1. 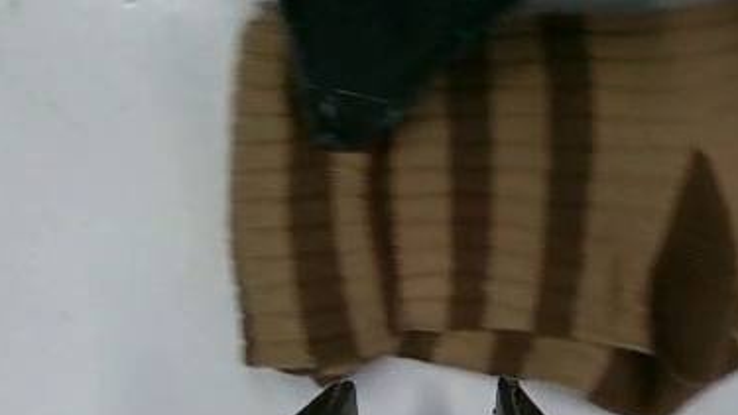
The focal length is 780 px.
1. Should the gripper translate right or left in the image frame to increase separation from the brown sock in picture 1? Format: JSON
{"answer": "left"}
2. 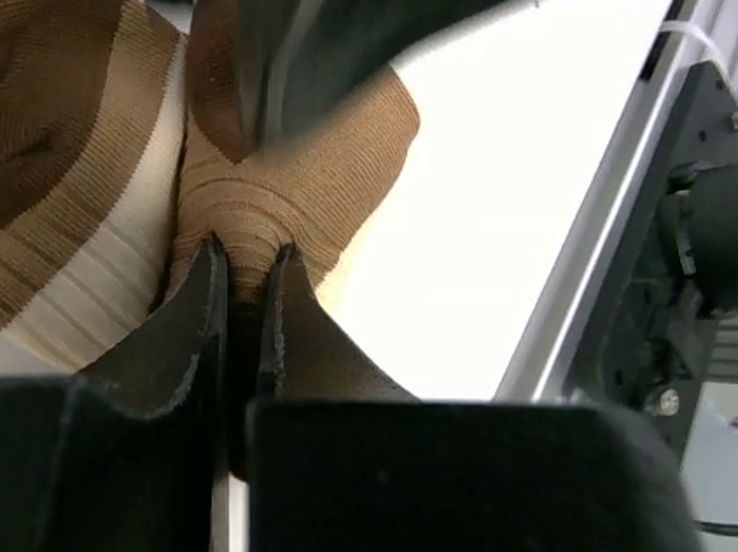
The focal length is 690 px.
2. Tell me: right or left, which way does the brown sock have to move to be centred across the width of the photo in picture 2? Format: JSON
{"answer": "right"}
